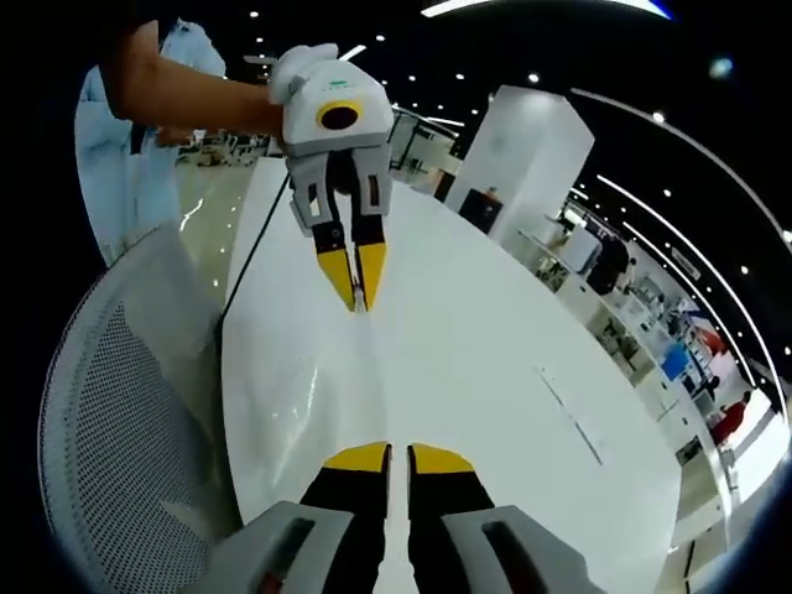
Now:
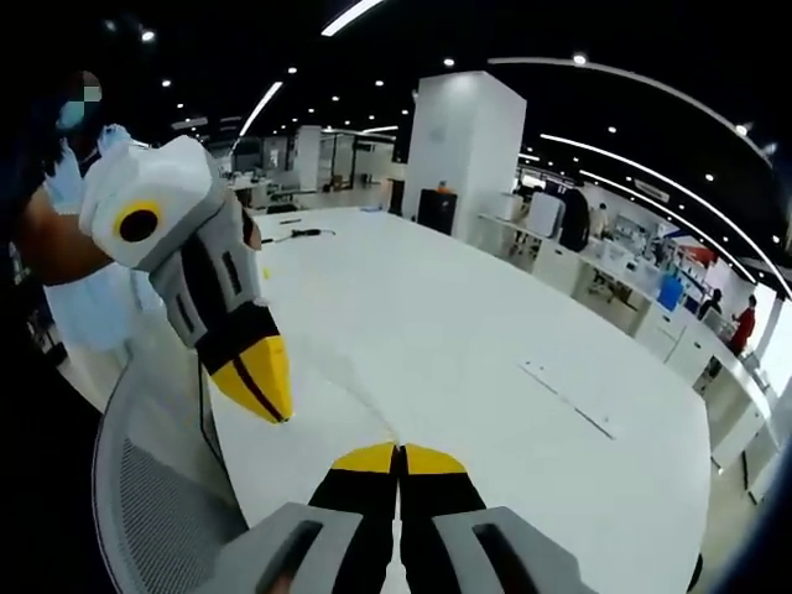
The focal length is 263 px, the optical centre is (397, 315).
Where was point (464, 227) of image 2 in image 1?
[501, 236]
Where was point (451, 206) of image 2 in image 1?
[494, 213]
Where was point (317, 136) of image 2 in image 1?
hidden
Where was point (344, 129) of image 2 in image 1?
[410, 110]
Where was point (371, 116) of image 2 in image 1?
[440, 106]
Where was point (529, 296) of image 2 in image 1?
[551, 314]
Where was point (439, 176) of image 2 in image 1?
[491, 182]
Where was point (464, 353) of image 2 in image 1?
[488, 340]
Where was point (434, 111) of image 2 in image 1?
[504, 121]
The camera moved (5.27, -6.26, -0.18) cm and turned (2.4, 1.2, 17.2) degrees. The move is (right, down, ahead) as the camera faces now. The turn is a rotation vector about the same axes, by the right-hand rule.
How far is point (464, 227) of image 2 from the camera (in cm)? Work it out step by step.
Match in image 1: (501, 236)
Lens distortion: too large to triangulate
Estimated depth ≈ 275.1 cm
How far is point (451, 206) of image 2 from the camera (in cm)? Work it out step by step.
Match in image 1: (494, 213)
Lens distortion: too large to triangulate
Estimated depth ≈ 259.6 cm
